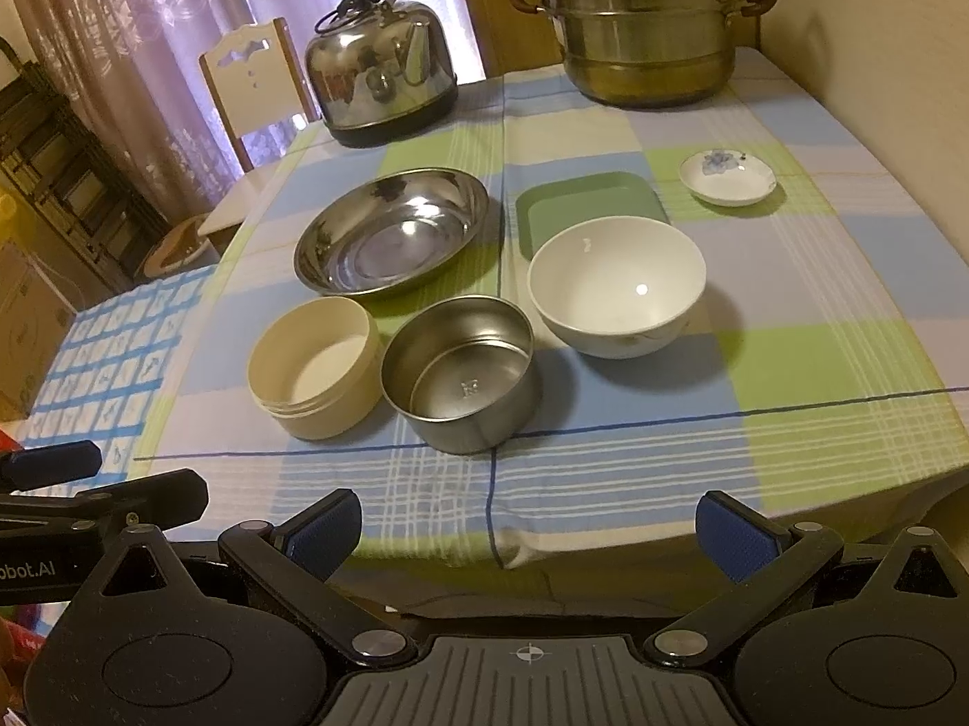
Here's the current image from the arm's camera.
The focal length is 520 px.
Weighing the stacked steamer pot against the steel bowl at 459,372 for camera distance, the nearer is the steel bowl.
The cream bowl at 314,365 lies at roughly 43cm from the camera.
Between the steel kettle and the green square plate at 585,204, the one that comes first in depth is the green square plate.
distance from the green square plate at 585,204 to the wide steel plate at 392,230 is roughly 21cm
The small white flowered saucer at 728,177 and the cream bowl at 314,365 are 44cm apart.
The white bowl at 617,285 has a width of 12cm.
